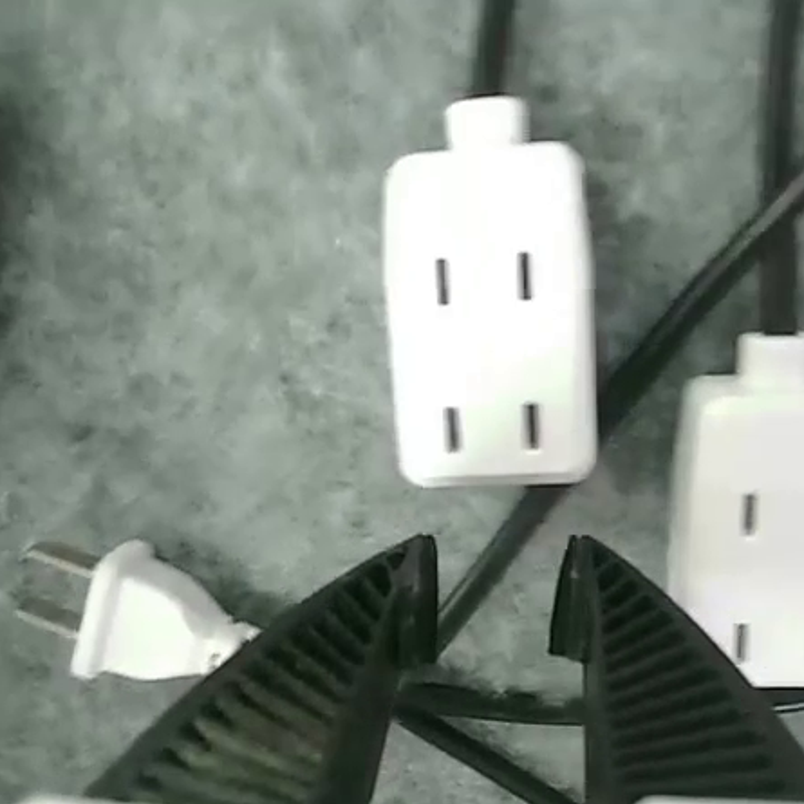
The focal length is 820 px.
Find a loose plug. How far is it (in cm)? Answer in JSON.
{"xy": [129, 606], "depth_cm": 16.1}
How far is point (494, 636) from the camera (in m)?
0.16
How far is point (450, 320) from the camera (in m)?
0.13
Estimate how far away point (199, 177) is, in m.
0.15
